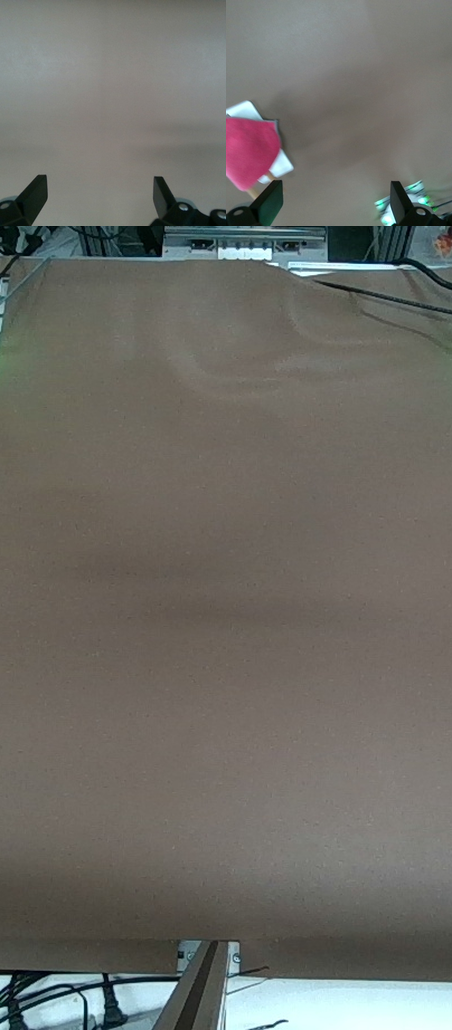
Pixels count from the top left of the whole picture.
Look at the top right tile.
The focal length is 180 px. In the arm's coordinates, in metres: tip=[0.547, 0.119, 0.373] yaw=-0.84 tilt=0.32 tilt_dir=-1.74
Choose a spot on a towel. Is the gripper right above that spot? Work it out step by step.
Towel: at (239, 150)
Where the gripper would land: (317, 94)
Gap right in the image ≈ -0.186 m
Gap up in the image ≈ -0.092 m
Image right, in the arm's axes = (cos(yaw), sin(yaw)) = (cos(-0.84), sin(-0.84)) = (0.667, -0.745)
Image up, in the arm's axes = (-sin(yaw), cos(yaw)) = (0.745, 0.667)
Move = gap right × image right + gap up × image up = -0.186 × (0.667, -0.745) + (-0.092) × (0.745, 0.667) = (-0.193, 0.077) m
Goal = tip + move = (0.547, 0.119) + (-0.193, 0.077) = (0.354, 0.196) m
Length of the move = √((-0.193)² + 0.077²) = 0.208 m
Lined up (within 0.02 m)? 0.208 ≥ 0.02, so no
